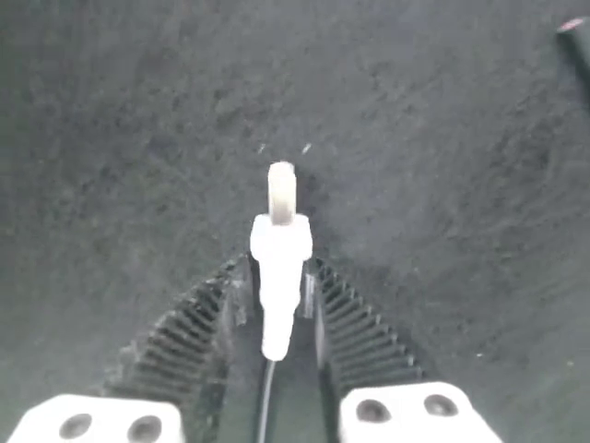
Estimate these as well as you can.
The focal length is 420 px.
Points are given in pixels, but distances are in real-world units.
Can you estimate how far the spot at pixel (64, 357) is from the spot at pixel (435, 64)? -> ~13.5 centimeters
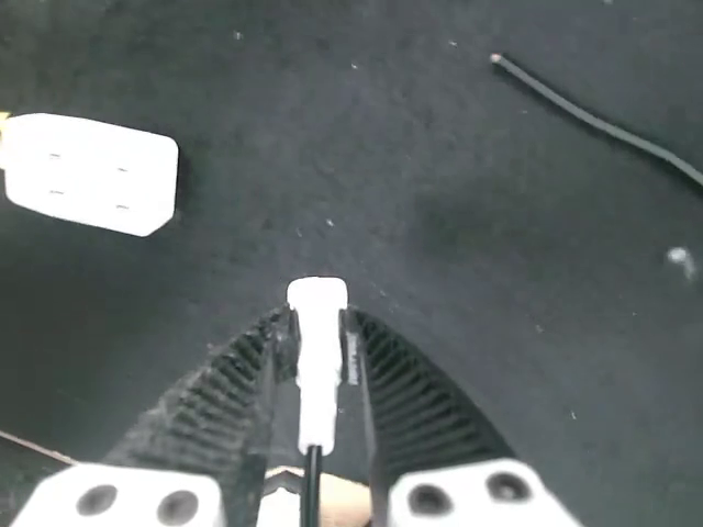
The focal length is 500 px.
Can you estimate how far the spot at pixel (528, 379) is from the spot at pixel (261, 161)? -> ~13.2 centimeters
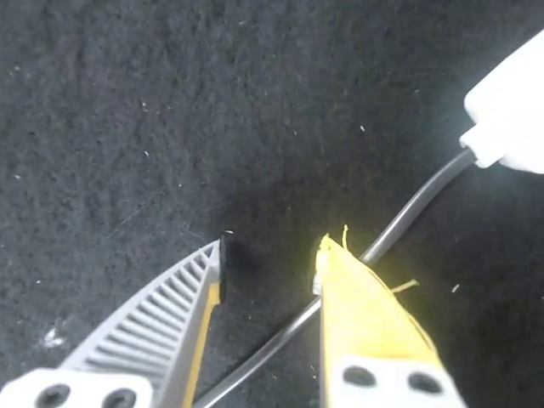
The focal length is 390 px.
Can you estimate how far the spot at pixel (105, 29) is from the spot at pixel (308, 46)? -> ~6.1 centimeters
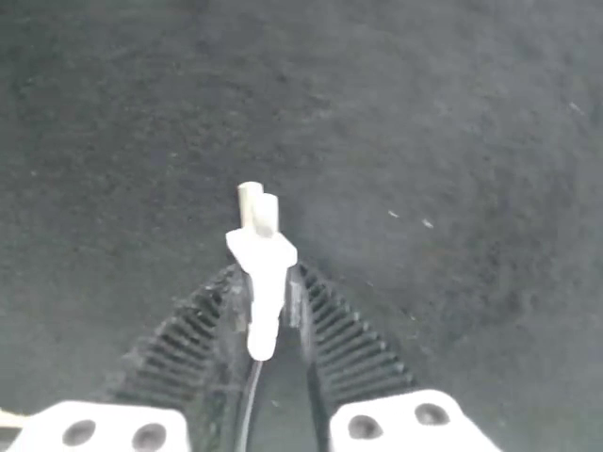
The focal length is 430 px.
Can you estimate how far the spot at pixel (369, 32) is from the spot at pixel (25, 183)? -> ~10.5 centimeters
